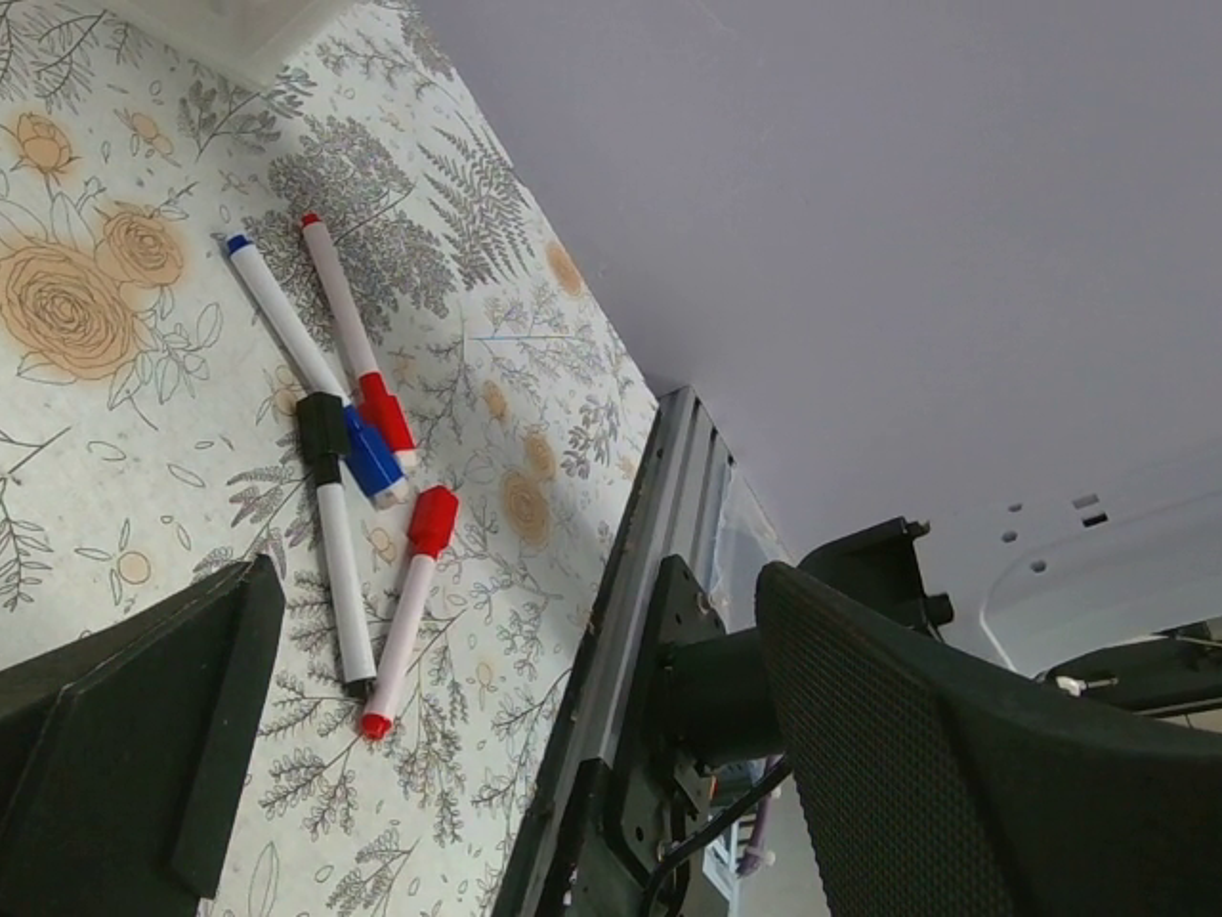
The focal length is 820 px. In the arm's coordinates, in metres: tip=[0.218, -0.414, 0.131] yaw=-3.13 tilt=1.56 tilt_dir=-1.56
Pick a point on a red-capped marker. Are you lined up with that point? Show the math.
Red-capped marker: at (438, 501)
Going straight down, the gripper lands at: (137, 724)
Error right in the image ≈ 0.086 m
Error up in the image ≈ 0.116 m
Image right, in the arm's axes = (cos(yaw), sin(yaw)) = (cos(-3.13), sin(-3.13)) = (-1.000, -0.012)
Image up, in the arm's axes = (-sin(yaw), cos(yaw)) = (0.012, -1.000)
Move = error right * image right + error up * image up = 0.086 * (-1.000, -0.012) + 0.116 * (0.012, -1.000) = (-0.085, -0.117) m
Target = tip + move = (0.218, -0.414) + (-0.085, -0.117) = (0.133, -0.531) m
Distance to move = sqrt((-0.085)^2 + (-0.117)^2) = 0.145 m
Lined up (within 0.02 m)? 0.145 >= 0.02, so no
